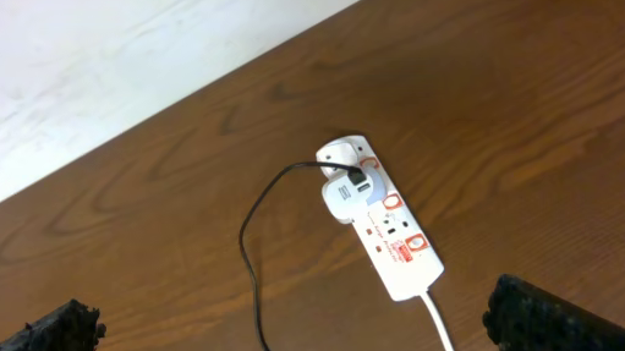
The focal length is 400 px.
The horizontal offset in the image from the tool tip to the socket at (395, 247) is 13 cm to the right.
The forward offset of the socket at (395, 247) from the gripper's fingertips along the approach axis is 30 cm.
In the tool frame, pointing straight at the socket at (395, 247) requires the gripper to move down.
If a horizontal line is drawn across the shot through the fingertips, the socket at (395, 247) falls above it.
